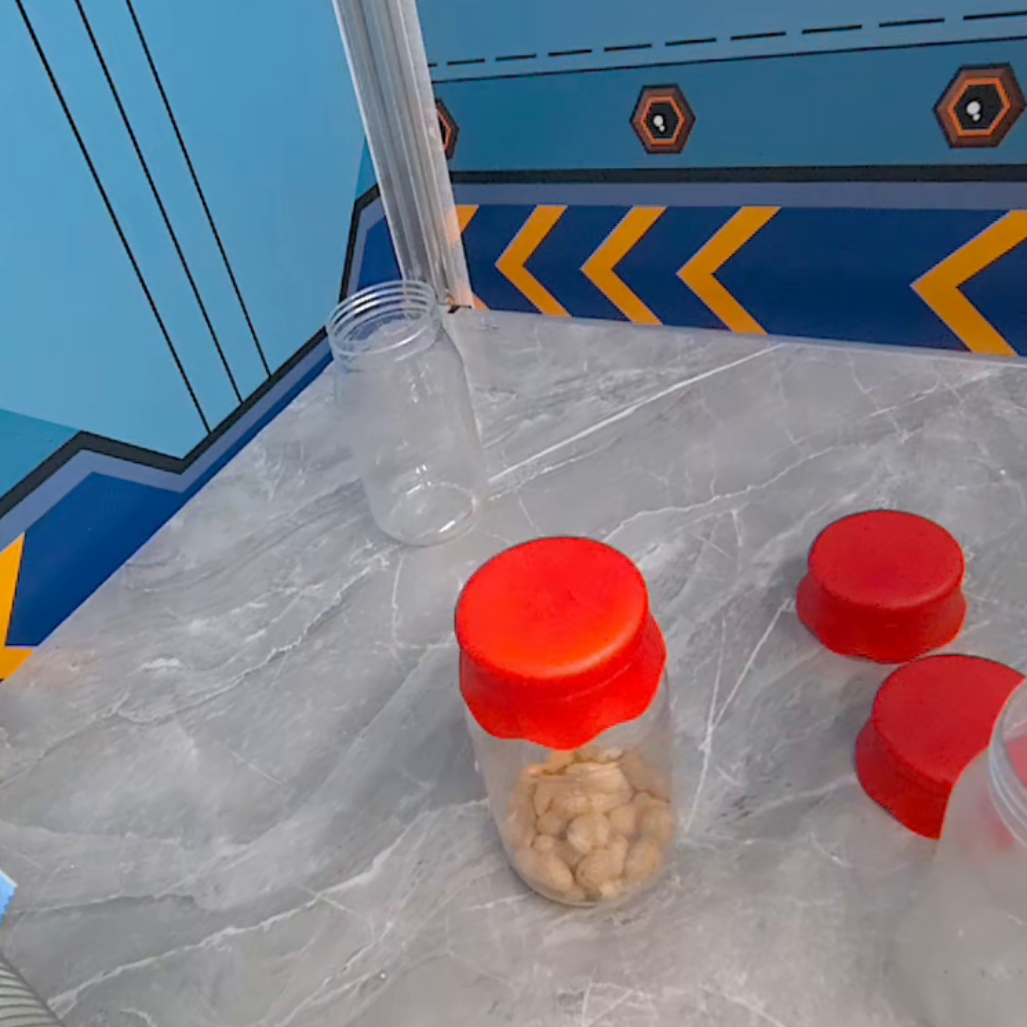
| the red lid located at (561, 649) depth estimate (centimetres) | 29.3 |
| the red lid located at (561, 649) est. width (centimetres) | 6.4 |
